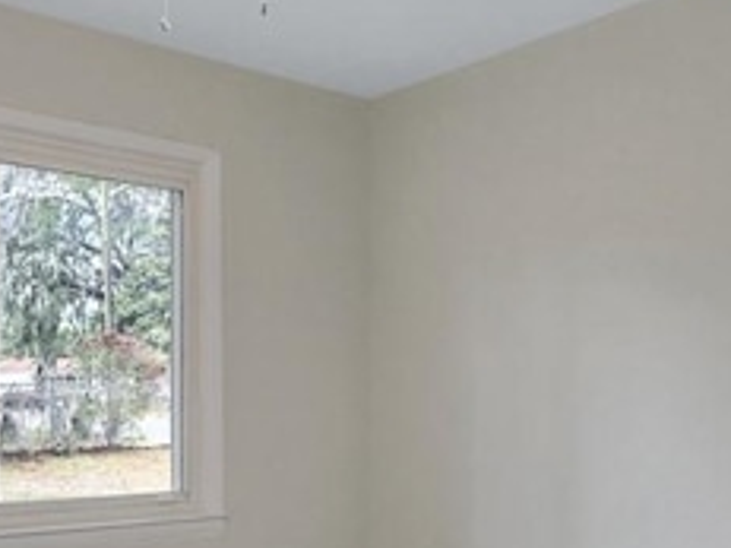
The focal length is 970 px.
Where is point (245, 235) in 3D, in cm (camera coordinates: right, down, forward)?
(-49, -14, 394)

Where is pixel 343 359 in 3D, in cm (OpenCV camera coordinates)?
(-11, 38, 423)

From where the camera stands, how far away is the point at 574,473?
3498 mm

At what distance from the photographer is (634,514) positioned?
10.8ft

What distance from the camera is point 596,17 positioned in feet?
11.8

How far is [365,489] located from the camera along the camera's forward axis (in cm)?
425

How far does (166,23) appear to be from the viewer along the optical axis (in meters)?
3.36

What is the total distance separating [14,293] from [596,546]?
223 centimetres

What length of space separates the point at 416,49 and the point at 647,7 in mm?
846

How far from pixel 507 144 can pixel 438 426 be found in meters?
1.15

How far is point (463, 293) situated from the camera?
3.97 metres

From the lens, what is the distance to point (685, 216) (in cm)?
330

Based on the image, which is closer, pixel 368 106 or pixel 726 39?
pixel 726 39

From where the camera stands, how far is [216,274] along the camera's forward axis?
382 cm

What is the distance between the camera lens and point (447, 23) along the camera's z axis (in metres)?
3.63

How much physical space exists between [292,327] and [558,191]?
1190 mm

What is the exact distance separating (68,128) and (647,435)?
226cm

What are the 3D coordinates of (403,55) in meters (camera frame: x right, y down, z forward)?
(0.13, -0.83, 3.93)

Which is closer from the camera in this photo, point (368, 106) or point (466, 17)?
point (466, 17)

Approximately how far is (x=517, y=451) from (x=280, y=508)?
996mm
